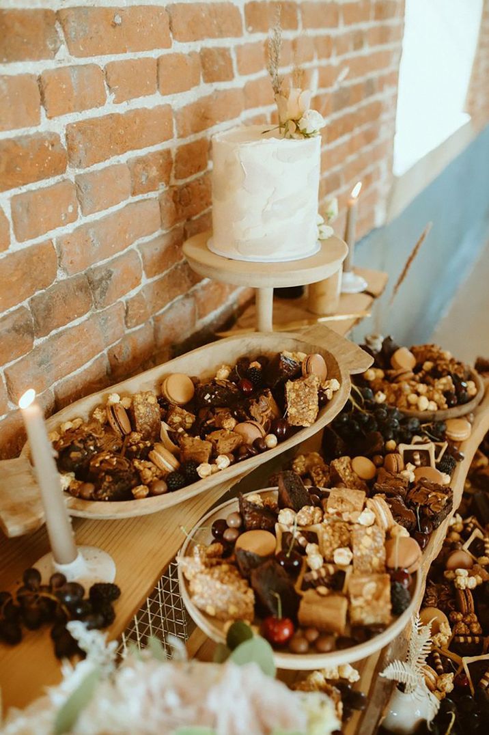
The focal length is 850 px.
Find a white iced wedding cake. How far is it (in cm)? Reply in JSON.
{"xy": [265, 195], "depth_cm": 112.6}
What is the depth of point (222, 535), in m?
1.00
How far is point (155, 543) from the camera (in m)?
1.01
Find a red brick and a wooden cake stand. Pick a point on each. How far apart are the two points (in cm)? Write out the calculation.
Red brick: pixel (65, 352), depth ~ 113.7 cm
Wooden cake stand: pixel (266, 271), depth ~ 113.3 cm
Offset across the image ~ 28.8 cm
Depth offset = 113.7 - 113.3 = 0.4 cm
Total distance = sqrt(offset across the image**2 + depth offset**2) = sqrt(28.8**2 + 0.4**2) = 28.8 cm
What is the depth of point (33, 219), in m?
1.03
